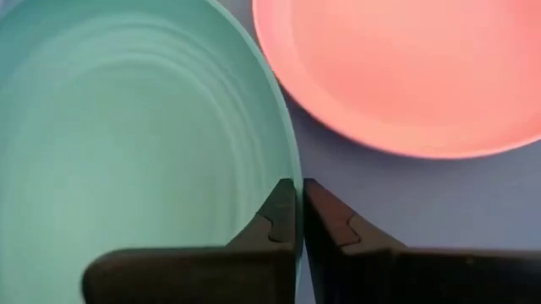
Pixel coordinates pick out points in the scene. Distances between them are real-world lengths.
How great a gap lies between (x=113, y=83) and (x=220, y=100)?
0.06 metres

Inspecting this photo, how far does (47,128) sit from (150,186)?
0.07 meters

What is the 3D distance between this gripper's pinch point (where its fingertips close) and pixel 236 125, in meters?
0.05

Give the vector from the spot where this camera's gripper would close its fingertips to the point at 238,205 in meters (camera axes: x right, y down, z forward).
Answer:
(-0.026, 0.008, 0.027)

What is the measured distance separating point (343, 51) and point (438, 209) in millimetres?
112

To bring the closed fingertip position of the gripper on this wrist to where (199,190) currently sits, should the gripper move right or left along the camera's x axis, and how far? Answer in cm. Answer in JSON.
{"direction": "left", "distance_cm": 4.8}

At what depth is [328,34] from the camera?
187mm

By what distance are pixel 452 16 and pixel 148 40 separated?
0.616 ft

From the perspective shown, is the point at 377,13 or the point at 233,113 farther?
the point at 377,13

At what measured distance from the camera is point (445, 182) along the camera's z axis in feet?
0.51

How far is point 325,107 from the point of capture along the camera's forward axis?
16.6 centimetres

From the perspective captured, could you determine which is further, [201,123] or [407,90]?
[407,90]

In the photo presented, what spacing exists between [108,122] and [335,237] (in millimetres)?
140

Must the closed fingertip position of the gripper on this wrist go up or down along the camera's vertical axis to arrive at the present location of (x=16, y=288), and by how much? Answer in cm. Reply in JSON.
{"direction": "down", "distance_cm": 5.7}

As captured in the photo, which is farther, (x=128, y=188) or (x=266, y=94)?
(x=128, y=188)

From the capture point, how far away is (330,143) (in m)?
0.17

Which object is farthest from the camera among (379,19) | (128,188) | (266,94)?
(379,19)

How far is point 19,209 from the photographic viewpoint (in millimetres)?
154

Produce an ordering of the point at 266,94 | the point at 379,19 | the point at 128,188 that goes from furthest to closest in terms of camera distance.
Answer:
the point at 379,19
the point at 128,188
the point at 266,94

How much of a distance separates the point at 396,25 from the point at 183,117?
5.89 inches

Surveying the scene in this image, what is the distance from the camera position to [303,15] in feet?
0.63

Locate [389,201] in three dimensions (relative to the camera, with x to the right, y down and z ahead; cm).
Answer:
(6.9, 2.8, 15.8)

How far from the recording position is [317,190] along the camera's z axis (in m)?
0.09

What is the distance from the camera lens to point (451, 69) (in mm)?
169

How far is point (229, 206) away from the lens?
139mm

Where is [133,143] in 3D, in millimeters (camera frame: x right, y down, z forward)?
(-75, -5, 149)

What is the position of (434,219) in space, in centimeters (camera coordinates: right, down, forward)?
(9.1, 3.8, 15.1)
